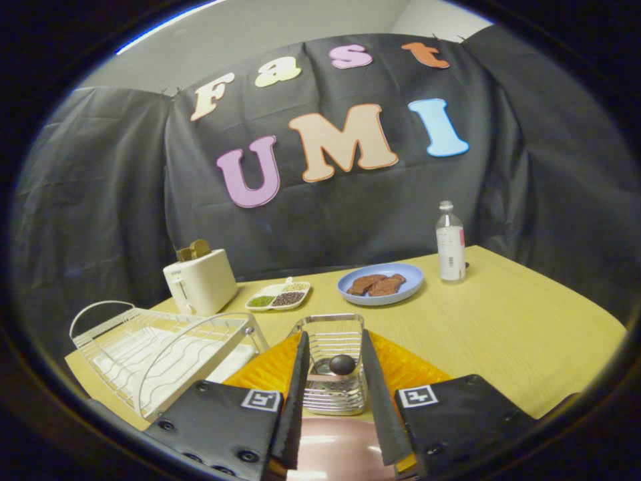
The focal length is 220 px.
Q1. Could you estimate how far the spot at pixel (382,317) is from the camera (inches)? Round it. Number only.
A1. 14

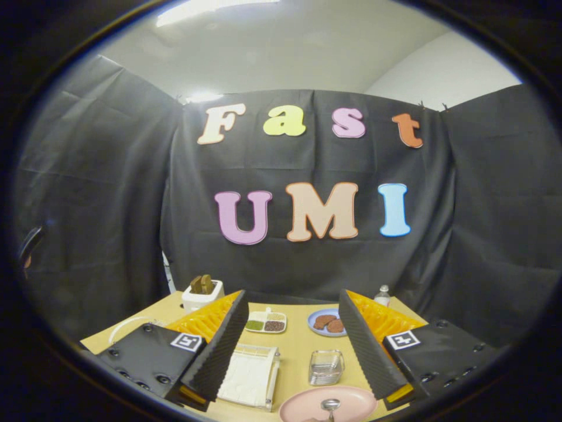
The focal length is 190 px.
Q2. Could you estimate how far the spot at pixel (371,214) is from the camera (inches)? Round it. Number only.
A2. 35

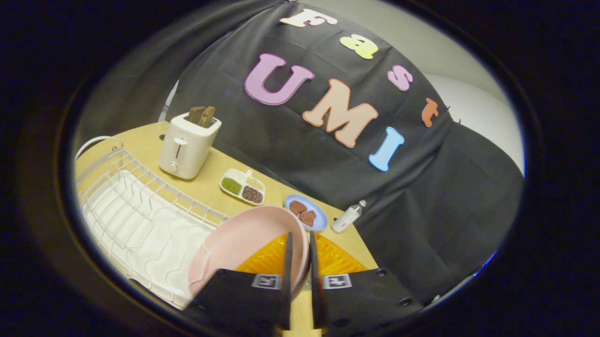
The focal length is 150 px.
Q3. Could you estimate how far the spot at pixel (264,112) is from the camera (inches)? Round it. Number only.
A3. 27

